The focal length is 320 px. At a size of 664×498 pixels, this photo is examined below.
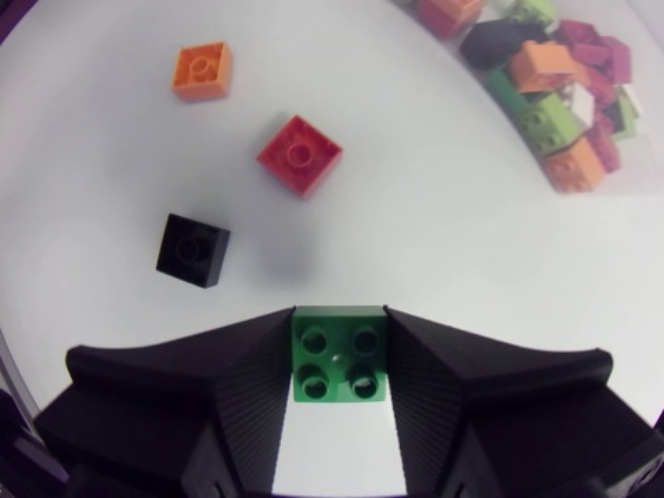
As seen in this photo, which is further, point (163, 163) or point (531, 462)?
point (163, 163)

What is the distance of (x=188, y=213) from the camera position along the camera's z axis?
172mm

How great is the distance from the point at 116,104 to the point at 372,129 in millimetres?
185

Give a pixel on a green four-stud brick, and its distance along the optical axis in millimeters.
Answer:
(338,356), 102 millimeters

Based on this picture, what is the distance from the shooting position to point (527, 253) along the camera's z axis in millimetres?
174

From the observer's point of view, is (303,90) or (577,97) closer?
(577,97)

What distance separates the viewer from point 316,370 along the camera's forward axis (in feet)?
0.333

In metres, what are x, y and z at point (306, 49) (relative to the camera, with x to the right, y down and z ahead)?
(-0.018, -0.129, 0.175)

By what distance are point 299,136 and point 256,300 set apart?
93mm

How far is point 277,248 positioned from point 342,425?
11.4 centimetres

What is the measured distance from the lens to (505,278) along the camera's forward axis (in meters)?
0.173

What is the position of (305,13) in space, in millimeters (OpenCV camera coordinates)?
(-21, -165, 175)

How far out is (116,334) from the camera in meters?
0.170

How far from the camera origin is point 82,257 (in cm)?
17.0

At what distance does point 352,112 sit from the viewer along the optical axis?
174 millimetres

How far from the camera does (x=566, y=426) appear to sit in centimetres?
3.4

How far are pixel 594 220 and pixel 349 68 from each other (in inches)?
8.22

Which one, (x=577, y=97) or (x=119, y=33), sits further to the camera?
(x=119, y=33)
